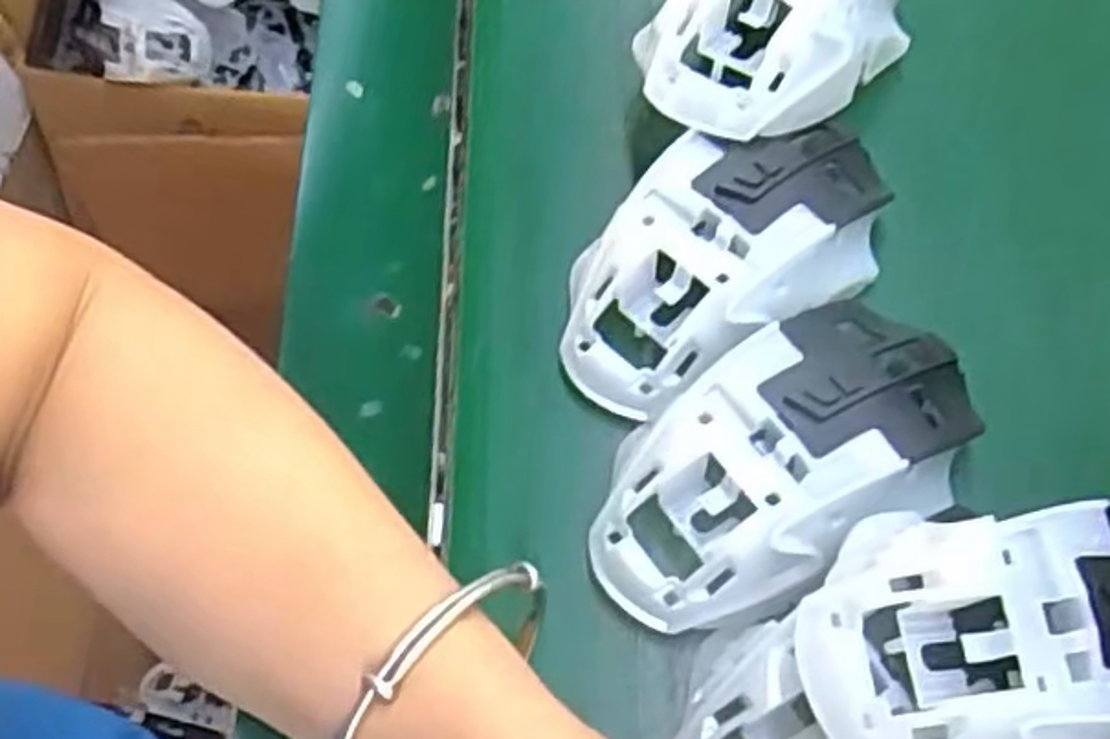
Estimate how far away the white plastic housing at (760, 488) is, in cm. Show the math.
Edge pixels: (593, 575), (955, 353)
True size ≈ 11.8 cm
Size in the image = sqrt((955 - 593)^2 + (575 - 353)^2) = 425 px
Focal length ≈ 1110 px
Distance = focal length * true size / size in the image = 1110 * 11.8 / 425 = 30.8 cm
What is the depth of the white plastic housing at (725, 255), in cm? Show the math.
Edge pixels: (559, 360), (876, 169)
True size ≈ 11.2 cm
Size in the image = sqrt((876 - 559)^2 + (360 - 169)^2) = 370 px
Distance = focal length * true size / size in the image = 1110 * 11.2 / 370 = 33.6 cm
